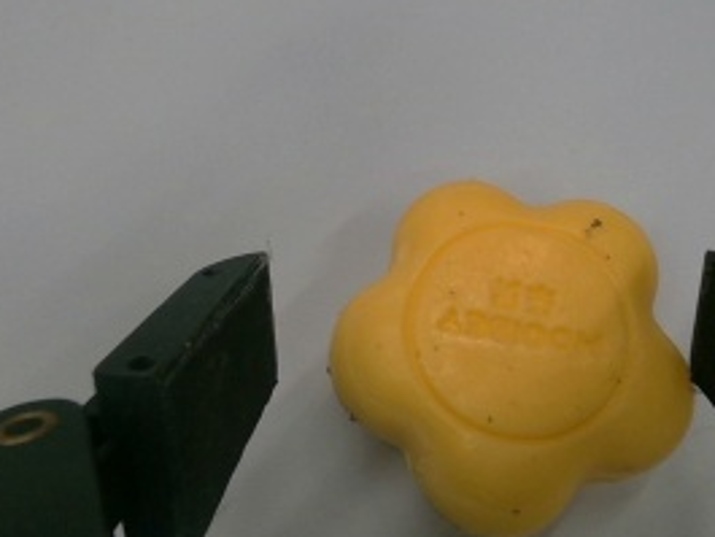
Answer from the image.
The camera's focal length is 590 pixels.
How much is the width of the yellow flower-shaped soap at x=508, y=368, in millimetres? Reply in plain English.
The breadth of the yellow flower-shaped soap at x=508, y=368 is about 59mm.
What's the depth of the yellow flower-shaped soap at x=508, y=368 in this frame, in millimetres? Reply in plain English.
Relative to the camera, the yellow flower-shaped soap at x=508, y=368 sits at a depth of 98mm.
